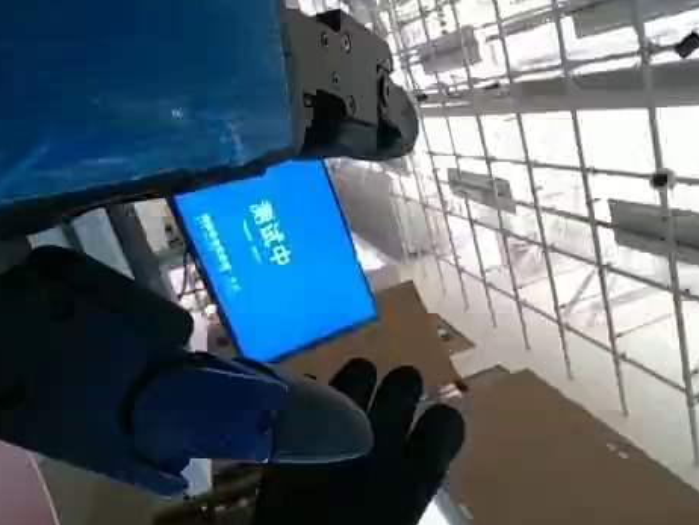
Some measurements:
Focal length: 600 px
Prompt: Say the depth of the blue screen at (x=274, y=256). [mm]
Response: 1370

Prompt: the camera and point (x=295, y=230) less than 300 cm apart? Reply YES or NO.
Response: YES

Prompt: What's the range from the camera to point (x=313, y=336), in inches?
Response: 57.2

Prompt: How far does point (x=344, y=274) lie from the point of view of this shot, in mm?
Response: 1433

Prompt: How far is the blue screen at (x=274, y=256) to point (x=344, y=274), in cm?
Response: 17.7

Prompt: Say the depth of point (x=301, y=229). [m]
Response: 1.369

